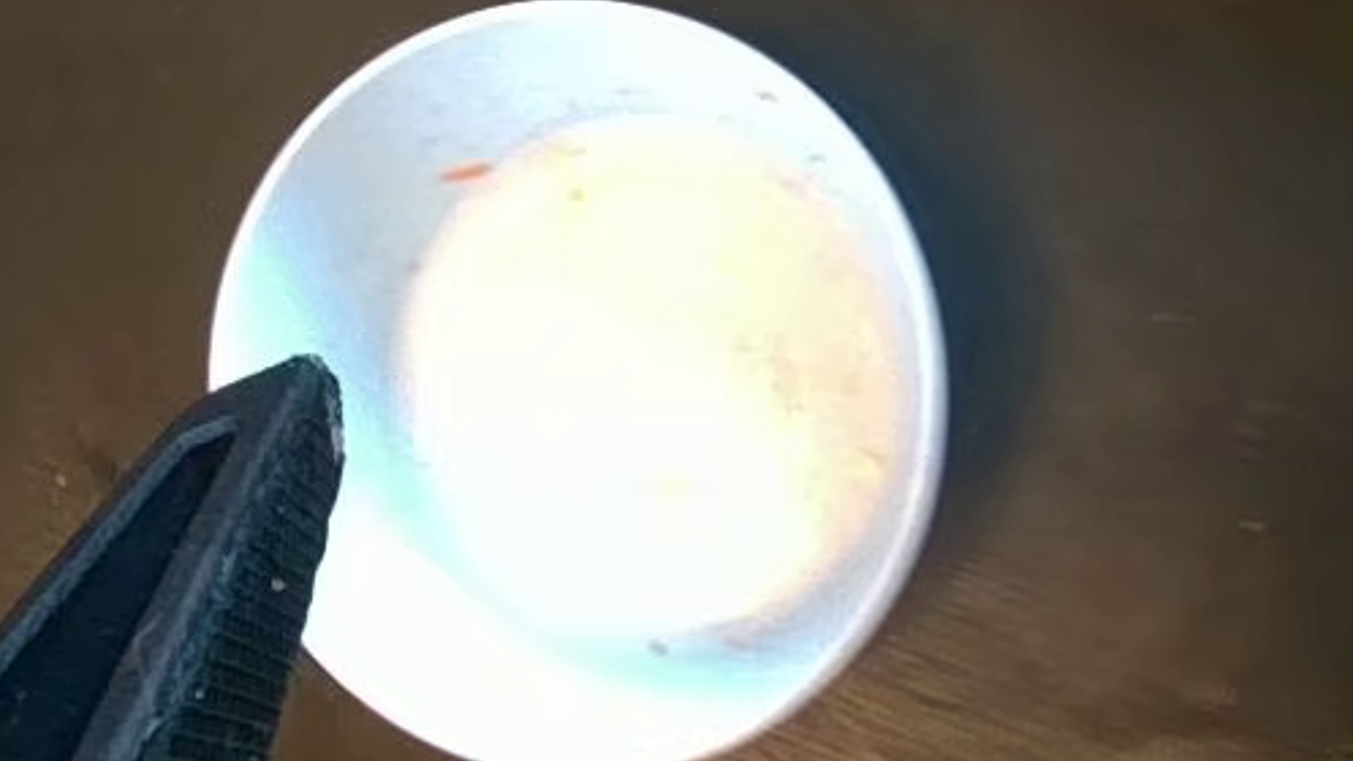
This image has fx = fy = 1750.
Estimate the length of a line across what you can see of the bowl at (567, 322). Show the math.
Real size ~ 12.5 cm
Edge pixels: (458, 17), (721, 748)
Apparent size = sqrt((721 - 458)**2 + (748 - 17)**2) = 777 px
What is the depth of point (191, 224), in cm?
34.0
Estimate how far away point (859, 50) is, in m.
0.304
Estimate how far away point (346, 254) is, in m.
0.309
